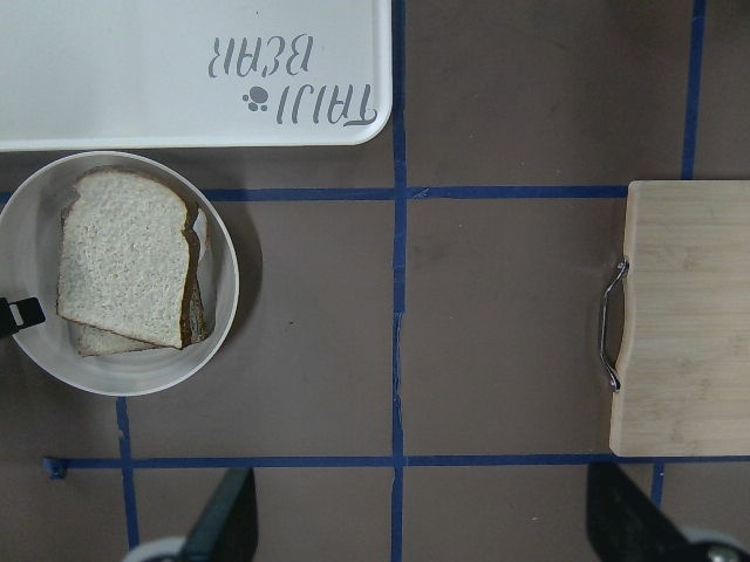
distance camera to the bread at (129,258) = 0.416 m
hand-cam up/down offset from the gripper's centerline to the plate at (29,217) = up: 0.084 m
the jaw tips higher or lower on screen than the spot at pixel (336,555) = higher
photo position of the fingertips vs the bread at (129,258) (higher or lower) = lower
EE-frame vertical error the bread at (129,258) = up: 0.052 m
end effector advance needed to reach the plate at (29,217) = 0.288 m
